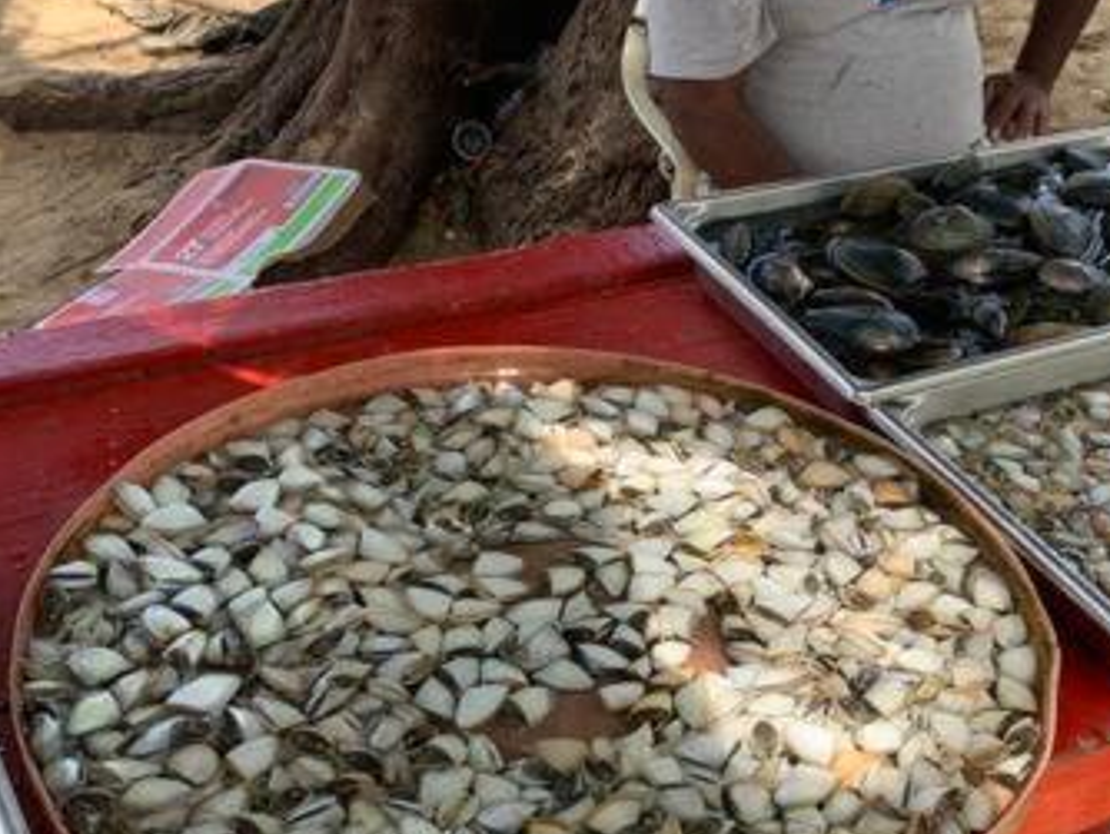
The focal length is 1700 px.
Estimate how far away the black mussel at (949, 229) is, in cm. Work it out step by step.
Endpoints: (903, 234), (993, 229)
True span ≈ 9.2 cm
Span in the image = √((993 − 903)² + (234 − 229)²) = 90 px
Distance = focal length × true span / span in the image = 1700 × 9.2 / 90 = 173.8 cm
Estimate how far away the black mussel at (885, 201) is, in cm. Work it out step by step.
Endpoints: (840, 213), (930, 200)
True span ≈ 9.8 cm
Span in the image = √((930 − 840)² + (213 − 200)²) = 91 px
Distance = focal length × true span / span in the image = 1700 × 9.8 / 91 = 183.1 cm
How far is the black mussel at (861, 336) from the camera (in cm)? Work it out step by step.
Endpoints: (809, 335), (921, 326)
True span ≈ 10.4 cm
Span in the image = √((921 − 809)² + (335 − 326)²) = 112 px
Distance = focal length × true span / span in the image = 1700 × 10.4 / 112 = 157.9 cm
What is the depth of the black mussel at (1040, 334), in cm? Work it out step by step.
Endpoints: (1009, 342), (1078, 328)
True span ≈ 6.7 cm
Span in the image = √((1078 − 1009)² + (342 − 328)²) = 70 px
Distance = focal length × true span / span in the image = 1700 × 6.7 / 70 = 162.7 cm
